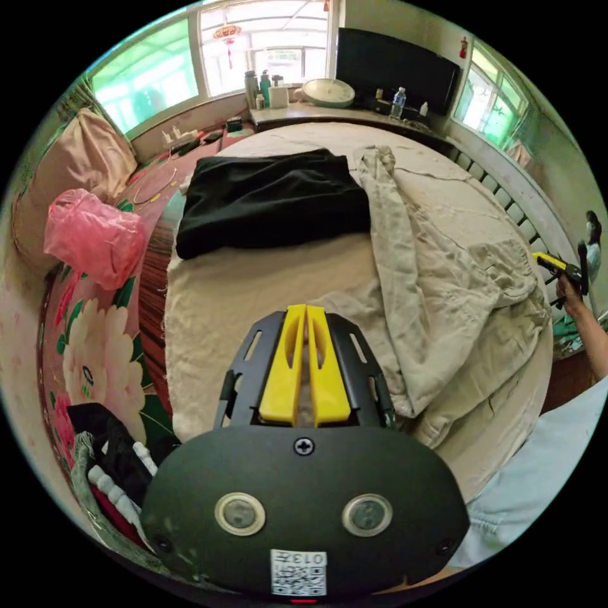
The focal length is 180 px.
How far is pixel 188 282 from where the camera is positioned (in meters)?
0.257

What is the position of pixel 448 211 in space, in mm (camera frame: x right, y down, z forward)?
(408, -279, 365)

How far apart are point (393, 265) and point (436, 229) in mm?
226

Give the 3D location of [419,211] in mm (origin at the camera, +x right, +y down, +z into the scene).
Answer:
(278, -239, 346)

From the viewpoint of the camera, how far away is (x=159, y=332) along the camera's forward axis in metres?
0.227

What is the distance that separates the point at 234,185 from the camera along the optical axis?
10.86 inches

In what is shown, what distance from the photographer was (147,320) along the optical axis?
232 millimetres

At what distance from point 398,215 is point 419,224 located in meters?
0.115

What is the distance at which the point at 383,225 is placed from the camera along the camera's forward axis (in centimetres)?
25.6

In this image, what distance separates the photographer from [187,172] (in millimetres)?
552

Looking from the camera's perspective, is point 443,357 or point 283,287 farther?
point 283,287

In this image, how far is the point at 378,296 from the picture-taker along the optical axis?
24.1 cm

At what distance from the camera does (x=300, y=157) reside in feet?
0.975

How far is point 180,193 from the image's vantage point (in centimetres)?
36.2

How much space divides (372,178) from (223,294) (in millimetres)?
345

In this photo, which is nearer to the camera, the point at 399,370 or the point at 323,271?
the point at 399,370

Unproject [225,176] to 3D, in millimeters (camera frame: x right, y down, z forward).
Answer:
(-169, -274, 285)

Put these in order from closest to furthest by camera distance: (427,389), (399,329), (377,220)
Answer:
(427,389) < (399,329) < (377,220)

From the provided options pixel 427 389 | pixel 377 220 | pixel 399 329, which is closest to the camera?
pixel 427 389

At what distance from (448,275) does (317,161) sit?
1.124ft

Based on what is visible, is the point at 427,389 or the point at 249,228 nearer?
the point at 427,389

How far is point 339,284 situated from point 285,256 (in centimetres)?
9.7

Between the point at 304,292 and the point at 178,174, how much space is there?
2.968 ft
